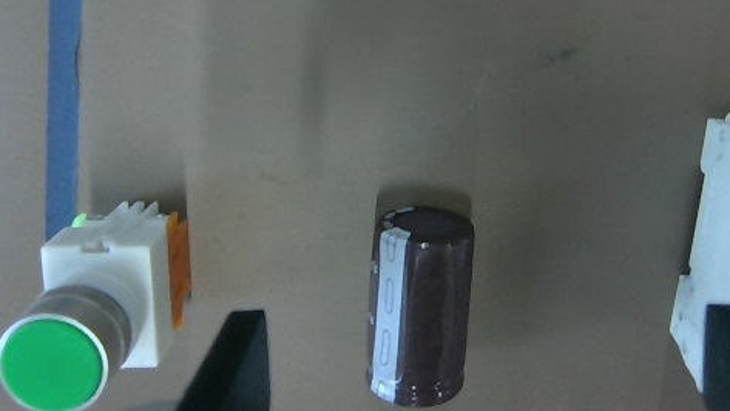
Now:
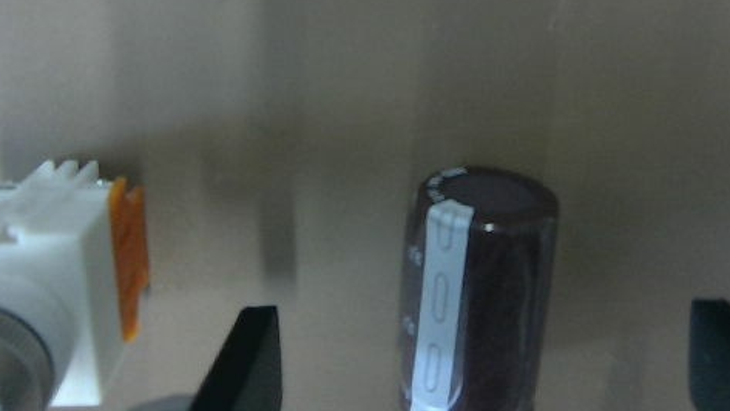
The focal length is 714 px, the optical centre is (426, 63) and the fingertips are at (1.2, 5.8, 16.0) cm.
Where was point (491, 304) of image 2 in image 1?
[423, 299]
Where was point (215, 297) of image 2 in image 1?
[237, 301]
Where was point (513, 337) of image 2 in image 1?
[440, 324]
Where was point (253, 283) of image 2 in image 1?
[264, 291]
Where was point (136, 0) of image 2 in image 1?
[188, 91]
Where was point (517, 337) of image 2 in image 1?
[444, 324]
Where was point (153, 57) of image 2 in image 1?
[198, 130]
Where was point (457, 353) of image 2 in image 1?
[401, 335]
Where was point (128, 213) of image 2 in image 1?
[178, 238]
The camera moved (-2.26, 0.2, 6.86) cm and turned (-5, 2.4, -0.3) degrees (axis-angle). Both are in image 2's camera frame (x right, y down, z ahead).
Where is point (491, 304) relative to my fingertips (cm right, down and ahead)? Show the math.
In image 1: (423, 299)
Lens distortion: small
With the camera's turn undone = (423, 299) rotated by (5, -2.4, 0.3) degrees = (392, 232)
Parallax in x = 392 − 491 = -99 px
Pixels from centre = 392 − 426 = -34 px
Depth = (focal length × move right − pixels from centre × move ahead) ÷ parallax = (714 × (-2.26) − (-34) × 6.86) ÷ (-99) = (-1613.64 − (-233.24)) ÷ (-99) = -1380.4 ÷ (-99) = 13.9 cm
Right of the camera = (x − centre x) × depth ÷ focal length = (491 − 426) × 13.9 ÷ 714 = 1.3 cm
Down from the camera = (y − centre y) × depth ÷ focal length = (304 − 63) × 13.9 ÷ 714 = 4.7 cm
From the fingertips = (right, down, depth) − fingertips = (1.3, 4.7, 13.9) − (1.2, 5.8, 16.0) = (0.1, -1.1, -2.1) cm
Between the fingers? maybe
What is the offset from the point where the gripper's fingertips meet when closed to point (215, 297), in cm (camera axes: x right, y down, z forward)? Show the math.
In image 1: (237, 301)
Lens distortion: small
With the camera's turn undone = (237, 301) rotated by (5, -2.4, 0.3) degrees = (209, 235)
Parallax in y = 235 − 297 = -62 px
Pixels from centre = 235 − 63 = 172 px
Depth = (focal length × move down − pixels from centre × move ahead) ÷ parallax = (714 × 0.2 − 172 × 6.86) ÷ (-62) = (142.8 − 1179.92) ÷ (-62) = -1037.12 ÷ (-62) = 16.7 cm
Right of the camera = (x − centre x) × depth ÷ focal length = (215 − 426) × 16.7 ÷ 714 = -4.9 cm
Down from the camera = (y − centre y) × depth ÷ focal length = (297 − 63) × 16.7 ÷ 714 = 5.5 cm
From the fingertips = (right, down, depth) − fingertips = (-4.9, 5.5, 16.7) − (1.2, 5.8, 16.0) = (-6.1, -0.3, 0.7) cm
Between the fingers? no
